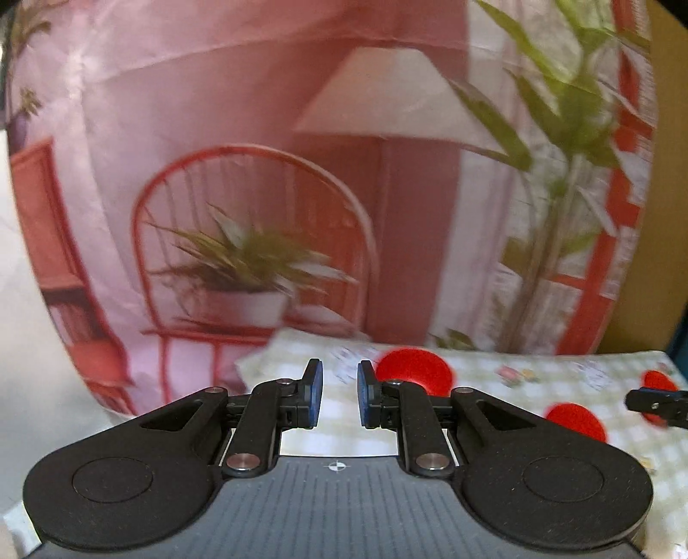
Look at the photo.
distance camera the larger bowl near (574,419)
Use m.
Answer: The larger bowl near (574,419) has a depth from the camera of 0.328 metres.
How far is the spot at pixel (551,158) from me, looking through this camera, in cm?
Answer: The range from the camera to the spot at pixel (551,158) is 35.5 centimetres.
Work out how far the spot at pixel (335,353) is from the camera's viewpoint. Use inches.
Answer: The spot at pixel (335,353) is at a depth of 20.4 inches.
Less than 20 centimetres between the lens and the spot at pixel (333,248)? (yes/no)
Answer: No.
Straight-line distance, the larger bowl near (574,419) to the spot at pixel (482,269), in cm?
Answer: Between the larger bowl near (574,419) and the spot at pixel (482,269), the distance is 27.5 centimetres.
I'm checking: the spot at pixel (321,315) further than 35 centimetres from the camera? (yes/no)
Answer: Yes.
